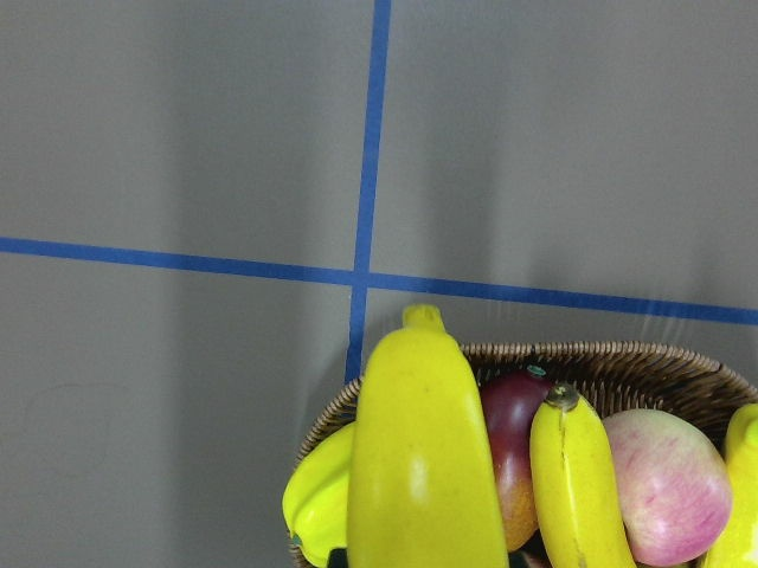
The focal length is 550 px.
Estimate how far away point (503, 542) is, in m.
0.145
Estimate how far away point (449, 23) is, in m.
0.324
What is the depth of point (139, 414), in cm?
38.0
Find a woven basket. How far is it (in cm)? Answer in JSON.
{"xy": [622, 375], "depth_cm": 33.8}
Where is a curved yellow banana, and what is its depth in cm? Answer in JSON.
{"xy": [583, 533], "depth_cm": 25.9}
